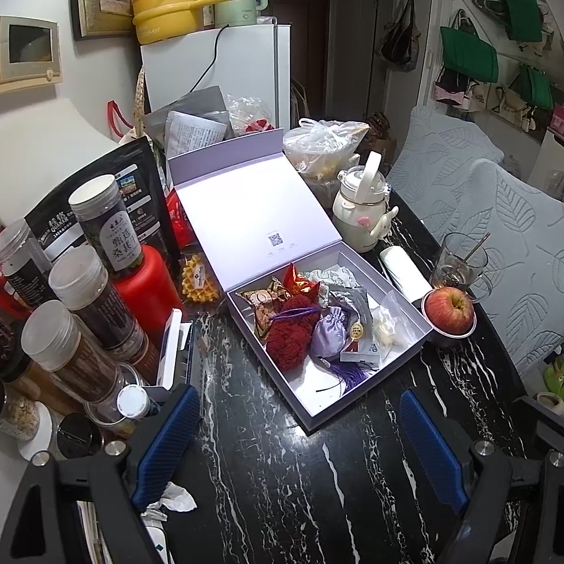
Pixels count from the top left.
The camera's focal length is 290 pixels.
To end up at the lilac satin pouch at pixel <328, 339>, should the bowl at pixel <436, 337> be nudged left or right?
left
Is the lilac satin pouch at pixel <328, 339> narrow enough to fit between fingers that open to 7 cm? Answer yes or no.
Yes
Considering the location of the lilac satin pouch at pixel <328, 339>, what displacement along the camera's left/right, up/down and forward/back would the teapot at pixel <362, 220> need to reach it? In centimeters, please. Count right and down and forward as positive.
[-7.2, +19.6, -8.8]
